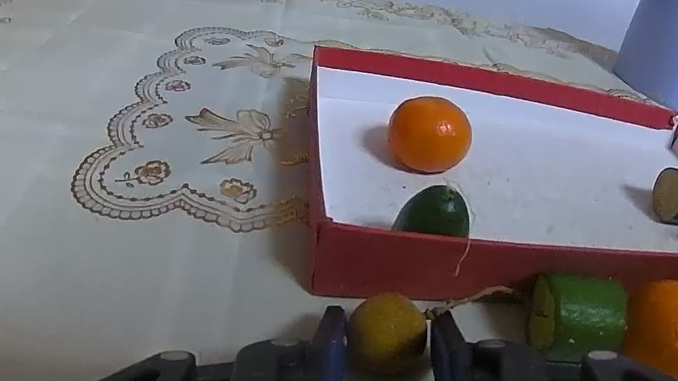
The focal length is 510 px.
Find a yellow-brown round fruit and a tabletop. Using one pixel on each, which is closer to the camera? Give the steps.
Yellow-brown round fruit: pixel (390, 333), depth ≈ 14.0 cm
Tabletop: pixel (32, 189), depth ≈ 19.0 cm
Comparison: 14.0 < 19.0
Closer to the camera: yellow-brown round fruit
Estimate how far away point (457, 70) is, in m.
0.336
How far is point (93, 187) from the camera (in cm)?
20.3
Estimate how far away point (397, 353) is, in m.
0.140
